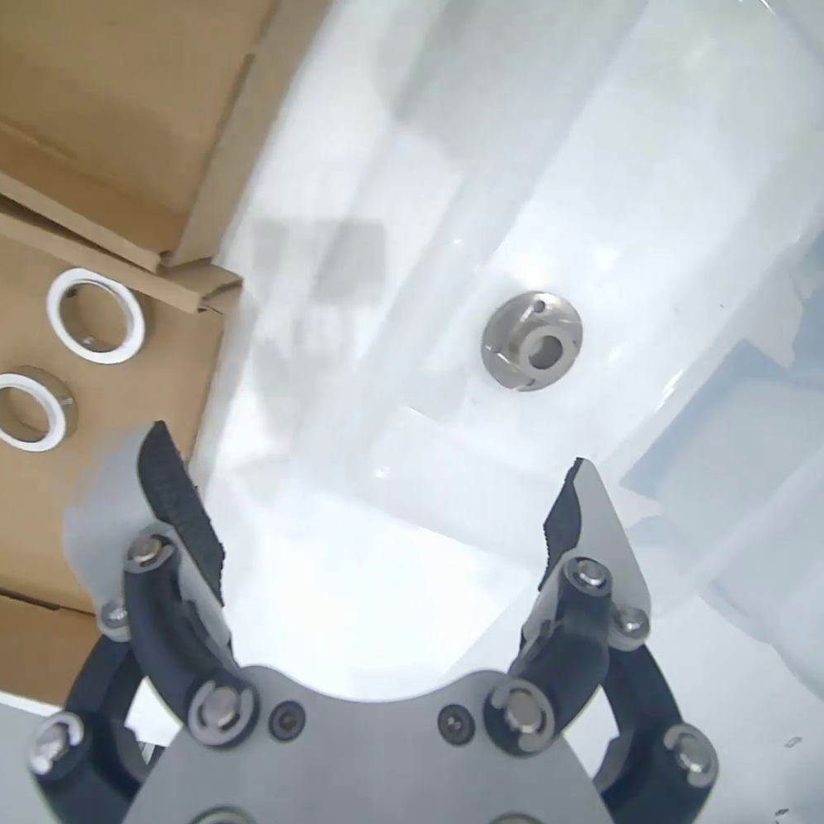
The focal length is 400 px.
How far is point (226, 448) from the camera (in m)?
0.26
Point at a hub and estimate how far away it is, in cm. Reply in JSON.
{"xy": [531, 337], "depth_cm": 20.6}
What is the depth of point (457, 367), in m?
0.24
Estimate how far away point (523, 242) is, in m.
0.21
